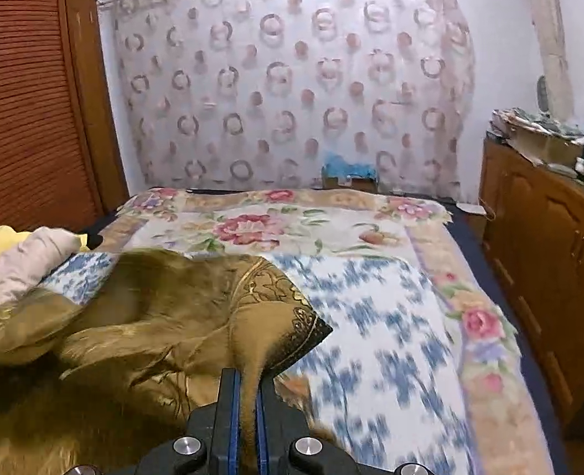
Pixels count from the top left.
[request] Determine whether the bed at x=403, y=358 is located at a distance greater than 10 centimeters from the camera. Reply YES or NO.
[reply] YES
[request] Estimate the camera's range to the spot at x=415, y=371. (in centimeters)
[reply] 24.3 centimeters
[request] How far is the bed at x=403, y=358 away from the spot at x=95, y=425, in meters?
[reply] 0.226 meters
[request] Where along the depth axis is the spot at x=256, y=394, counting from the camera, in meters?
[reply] 0.096 meters
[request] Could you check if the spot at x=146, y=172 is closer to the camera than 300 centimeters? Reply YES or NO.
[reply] YES
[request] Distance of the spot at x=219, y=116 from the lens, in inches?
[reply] 79.5 inches
